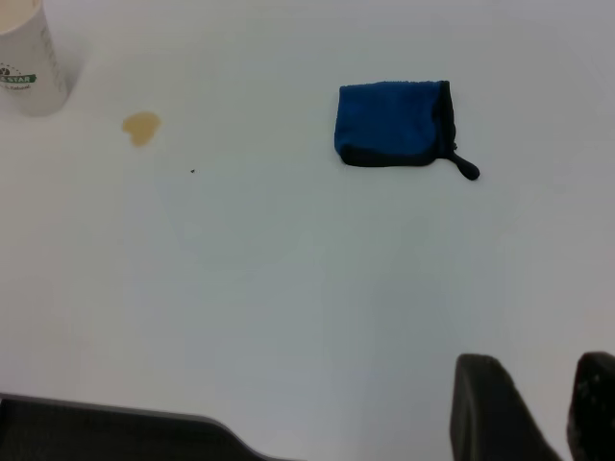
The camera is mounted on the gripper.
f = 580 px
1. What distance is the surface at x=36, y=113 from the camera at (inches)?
about 25.3in
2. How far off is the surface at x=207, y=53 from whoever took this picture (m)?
about 0.699m
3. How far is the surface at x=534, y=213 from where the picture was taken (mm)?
about 567mm
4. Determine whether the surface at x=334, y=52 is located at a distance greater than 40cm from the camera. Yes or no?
yes
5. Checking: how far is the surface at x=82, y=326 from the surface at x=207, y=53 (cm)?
about 35.9cm
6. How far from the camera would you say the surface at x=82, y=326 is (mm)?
about 511mm
